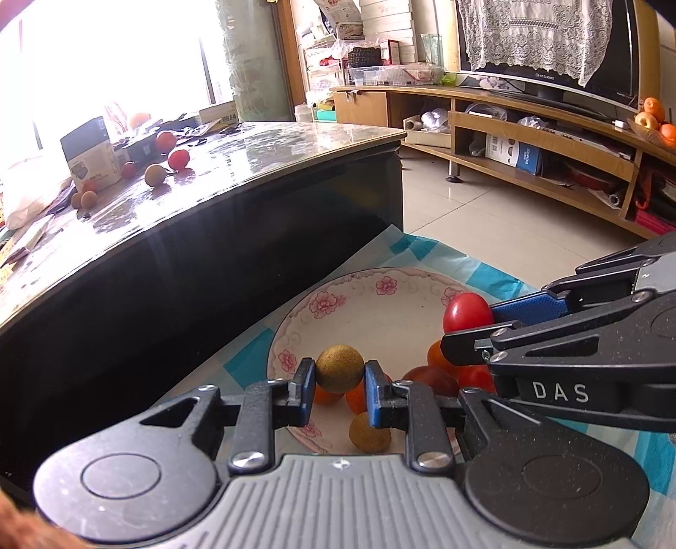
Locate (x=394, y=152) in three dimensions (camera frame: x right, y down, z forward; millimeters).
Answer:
(56, -149, 308)

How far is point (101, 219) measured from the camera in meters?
0.240

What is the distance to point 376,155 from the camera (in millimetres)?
293

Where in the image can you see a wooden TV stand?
(528, 123)

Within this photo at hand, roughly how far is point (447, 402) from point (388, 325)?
17.2 centimetres

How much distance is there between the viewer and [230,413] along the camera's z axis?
0.093m

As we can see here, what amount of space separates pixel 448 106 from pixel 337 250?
122.0cm

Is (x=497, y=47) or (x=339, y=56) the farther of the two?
(x=339, y=56)

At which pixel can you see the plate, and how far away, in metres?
[406, 292], 0.280 metres

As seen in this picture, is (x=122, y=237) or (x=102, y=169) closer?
(x=122, y=237)

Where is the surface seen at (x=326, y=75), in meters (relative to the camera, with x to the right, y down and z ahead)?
(-0.094, -1.362, 1.631)

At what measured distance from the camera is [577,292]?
0.123 meters

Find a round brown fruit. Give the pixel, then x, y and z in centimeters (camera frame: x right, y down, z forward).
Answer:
(339,368), at (-0.1, 3.4, 14.0)

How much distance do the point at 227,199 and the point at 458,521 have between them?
9.22 inches

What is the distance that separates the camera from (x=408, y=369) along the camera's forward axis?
0.237 m

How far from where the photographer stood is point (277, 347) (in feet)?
0.775

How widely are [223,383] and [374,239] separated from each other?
216 mm

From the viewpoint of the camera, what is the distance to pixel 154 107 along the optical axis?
6.101 ft

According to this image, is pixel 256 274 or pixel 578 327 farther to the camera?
pixel 256 274

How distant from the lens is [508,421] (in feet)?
0.247
